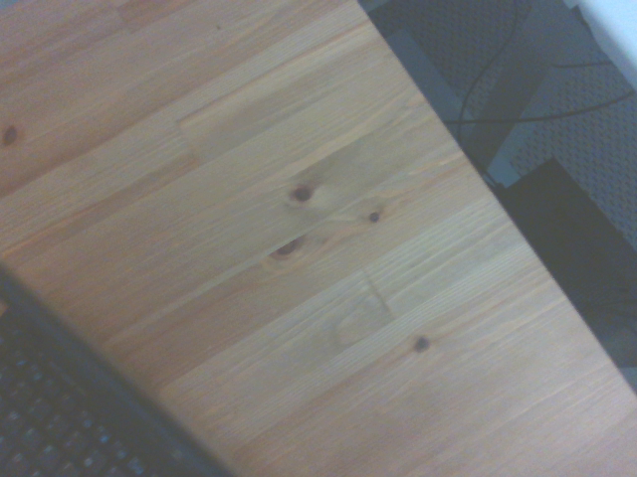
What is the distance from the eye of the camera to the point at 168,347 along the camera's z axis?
44.6 cm

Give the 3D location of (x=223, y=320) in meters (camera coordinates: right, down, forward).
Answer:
(-0.069, 0.056, 0.450)

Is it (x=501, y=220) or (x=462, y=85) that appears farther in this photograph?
(x=462, y=85)

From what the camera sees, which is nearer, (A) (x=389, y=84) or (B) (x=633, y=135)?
(A) (x=389, y=84)

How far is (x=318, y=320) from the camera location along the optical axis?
17.65 inches

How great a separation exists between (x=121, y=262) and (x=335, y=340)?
175 mm

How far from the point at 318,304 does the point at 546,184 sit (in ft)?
1.725

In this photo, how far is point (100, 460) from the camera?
1.362ft

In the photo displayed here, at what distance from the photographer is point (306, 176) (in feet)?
1.577

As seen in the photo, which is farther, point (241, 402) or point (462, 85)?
point (462, 85)

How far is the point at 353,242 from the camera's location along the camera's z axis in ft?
1.523

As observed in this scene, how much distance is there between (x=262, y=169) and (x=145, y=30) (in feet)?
0.545

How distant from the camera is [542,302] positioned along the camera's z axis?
0.448 m

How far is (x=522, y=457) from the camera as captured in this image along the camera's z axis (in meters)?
0.419

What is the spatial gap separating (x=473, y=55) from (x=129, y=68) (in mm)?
1013

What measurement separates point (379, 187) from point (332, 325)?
11.6cm

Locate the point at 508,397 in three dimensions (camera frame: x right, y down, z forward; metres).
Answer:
(0.136, 0.108, 0.430)

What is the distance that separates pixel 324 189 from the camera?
47.7 centimetres

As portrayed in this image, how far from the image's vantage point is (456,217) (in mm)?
468

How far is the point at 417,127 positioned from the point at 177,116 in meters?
0.197

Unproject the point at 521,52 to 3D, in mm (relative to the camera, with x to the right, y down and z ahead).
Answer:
(280, -264, 827)
